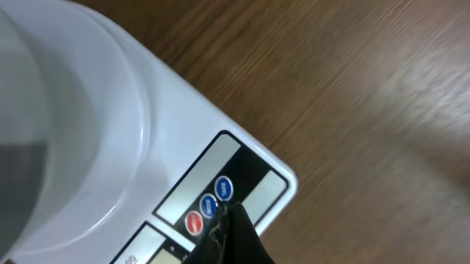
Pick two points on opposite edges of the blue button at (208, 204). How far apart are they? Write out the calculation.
True size ≈ 1.5 cm
Opposite edges: (208, 193), (208, 218)
Apparent size = 218 - 193 = 25 px
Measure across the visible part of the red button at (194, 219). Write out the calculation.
True size ≈ 1.6 cm
Opposite edges: (194, 210), (194, 235)
Apparent size = 235 - 210 = 25 px
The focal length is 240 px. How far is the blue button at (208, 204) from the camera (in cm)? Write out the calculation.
Depth = focal length * true size / apparent size = 240 * 1.5 / 25 = 14.4 cm
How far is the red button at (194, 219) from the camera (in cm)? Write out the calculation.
Depth = focal length * true size / apparent size = 240 * 1.6 / 25 = 15.4 cm
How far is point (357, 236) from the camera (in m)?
0.164
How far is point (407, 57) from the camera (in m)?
0.158
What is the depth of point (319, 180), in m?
0.163
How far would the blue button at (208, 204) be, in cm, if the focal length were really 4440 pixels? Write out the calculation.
Depth = focal length * true size / apparent size = 4440 * 1.5 / 25 = 266.4 cm
